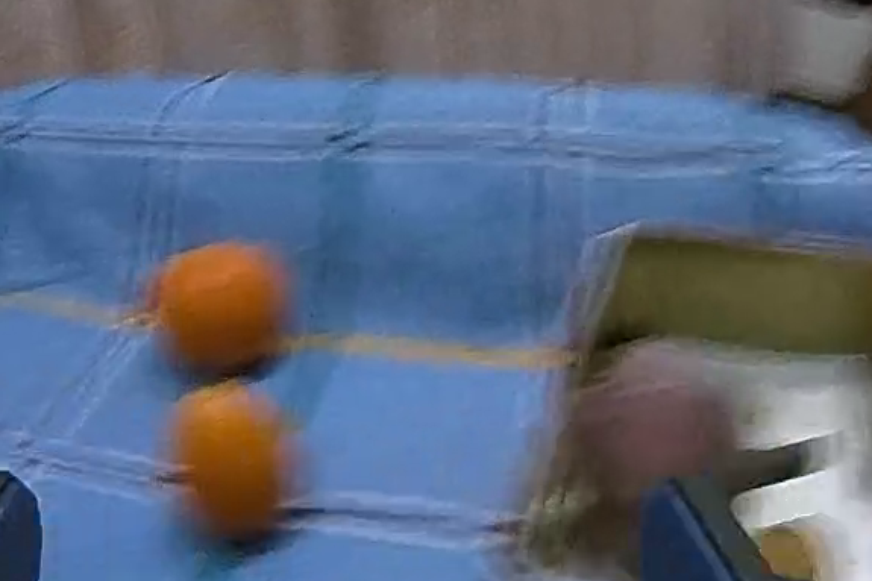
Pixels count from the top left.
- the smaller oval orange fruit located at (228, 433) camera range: 23.1 centimetres
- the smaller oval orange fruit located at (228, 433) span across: 3.0 centimetres
